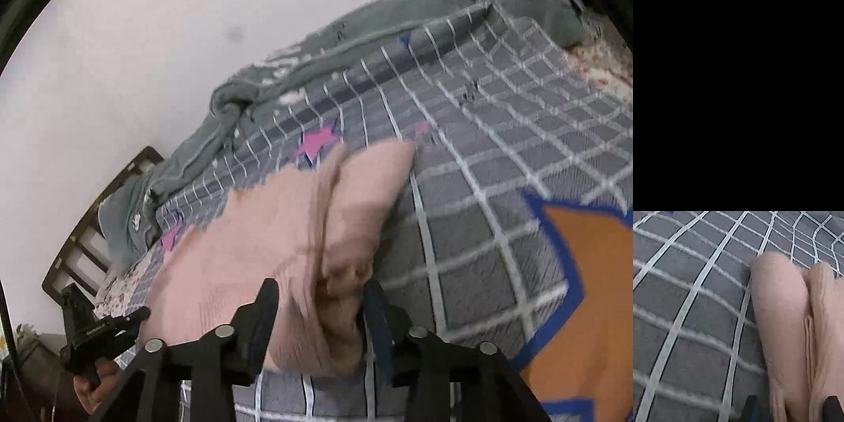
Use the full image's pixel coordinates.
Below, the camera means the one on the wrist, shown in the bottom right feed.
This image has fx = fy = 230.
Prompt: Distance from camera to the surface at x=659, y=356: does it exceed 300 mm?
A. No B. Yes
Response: A

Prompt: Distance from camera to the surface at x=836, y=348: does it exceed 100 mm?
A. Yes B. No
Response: A

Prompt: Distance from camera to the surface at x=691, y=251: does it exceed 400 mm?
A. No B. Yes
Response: A

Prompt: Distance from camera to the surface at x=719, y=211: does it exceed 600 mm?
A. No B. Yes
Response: A

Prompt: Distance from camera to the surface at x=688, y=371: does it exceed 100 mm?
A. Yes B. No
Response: A

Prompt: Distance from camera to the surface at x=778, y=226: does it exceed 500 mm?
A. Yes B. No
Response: B

